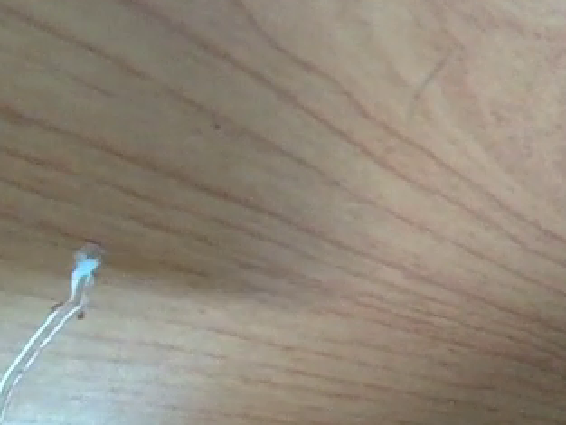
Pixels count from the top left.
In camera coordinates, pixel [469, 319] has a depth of 13.4 centimetres.
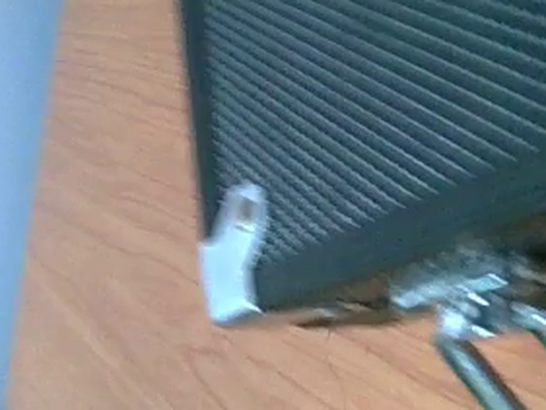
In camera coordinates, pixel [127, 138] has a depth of 32.6 centimetres.
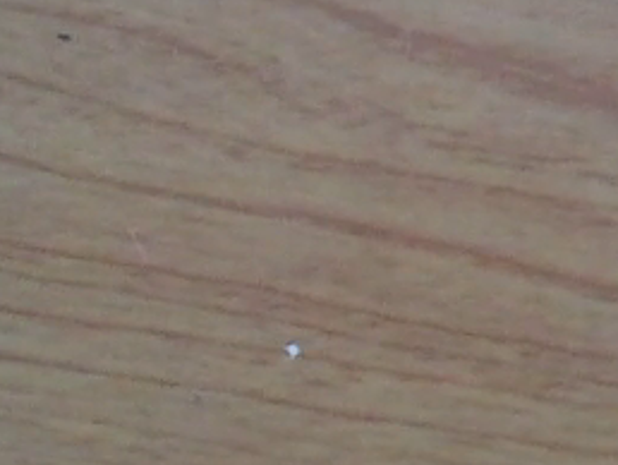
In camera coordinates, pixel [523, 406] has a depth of 9.4 centimetres.
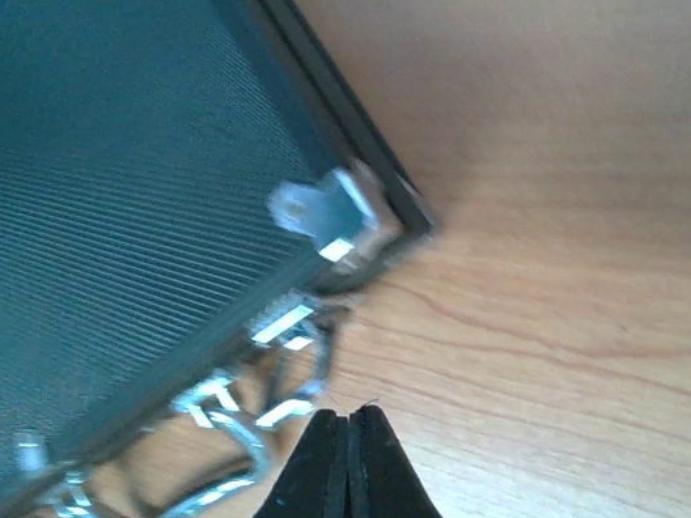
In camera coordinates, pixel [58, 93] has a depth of 16.9 centimetres.
